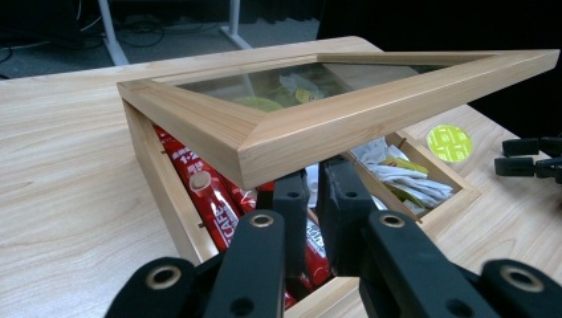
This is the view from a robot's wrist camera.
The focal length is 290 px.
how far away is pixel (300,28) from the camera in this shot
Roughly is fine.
Maybe 8 ft.

